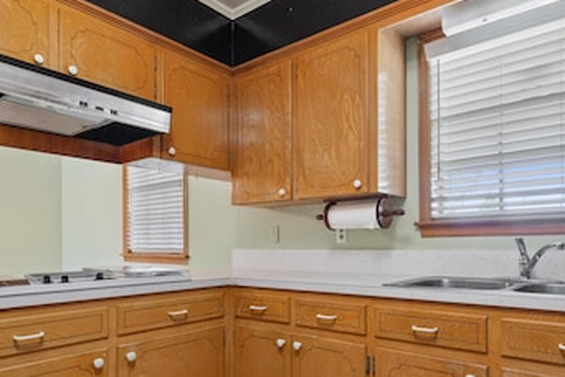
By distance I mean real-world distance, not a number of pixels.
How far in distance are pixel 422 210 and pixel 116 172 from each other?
2.64 m

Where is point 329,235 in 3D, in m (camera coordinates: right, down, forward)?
(0.28, 0.29, 2.50)

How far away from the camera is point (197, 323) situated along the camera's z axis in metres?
2.03

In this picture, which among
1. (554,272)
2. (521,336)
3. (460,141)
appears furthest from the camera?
(460,141)

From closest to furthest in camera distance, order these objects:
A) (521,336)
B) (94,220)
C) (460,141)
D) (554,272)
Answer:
(521,336), (554,272), (460,141), (94,220)

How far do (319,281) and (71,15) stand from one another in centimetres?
163

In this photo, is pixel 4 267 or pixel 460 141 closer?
pixel 460 141

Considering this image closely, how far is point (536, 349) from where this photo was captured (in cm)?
126

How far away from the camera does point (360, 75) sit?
2163 millimetres

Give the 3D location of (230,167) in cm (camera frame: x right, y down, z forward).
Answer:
(-31, -11, 270)

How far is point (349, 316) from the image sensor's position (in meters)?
1.71

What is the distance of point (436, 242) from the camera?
2.10 metres

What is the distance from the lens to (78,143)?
236 centimetres

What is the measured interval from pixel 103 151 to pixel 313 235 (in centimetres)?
128

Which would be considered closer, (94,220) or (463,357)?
(463,357)

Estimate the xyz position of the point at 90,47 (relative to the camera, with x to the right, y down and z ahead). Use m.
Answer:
(-0.88, -0.63, 2.12)

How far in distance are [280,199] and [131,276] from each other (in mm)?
905

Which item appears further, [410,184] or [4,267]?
[4,267]

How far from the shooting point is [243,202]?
261cm

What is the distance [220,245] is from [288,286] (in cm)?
121

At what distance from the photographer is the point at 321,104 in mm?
2292

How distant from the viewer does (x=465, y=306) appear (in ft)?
4.65

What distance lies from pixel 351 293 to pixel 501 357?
59 cm
